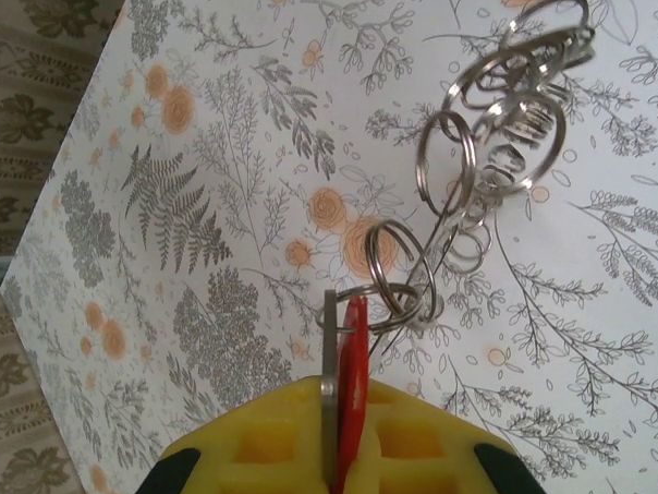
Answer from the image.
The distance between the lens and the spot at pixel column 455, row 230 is 9.4 inches.
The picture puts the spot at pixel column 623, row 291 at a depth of 7.8 inches.
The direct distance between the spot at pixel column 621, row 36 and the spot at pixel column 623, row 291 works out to 4.7 inches.
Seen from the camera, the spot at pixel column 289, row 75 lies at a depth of 11.7 inches.
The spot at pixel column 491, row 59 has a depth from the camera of 8.6 inches.
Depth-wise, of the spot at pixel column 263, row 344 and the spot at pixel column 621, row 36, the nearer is the spot at pixel column 621, row 36.
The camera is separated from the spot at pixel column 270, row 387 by 12.6 inches.
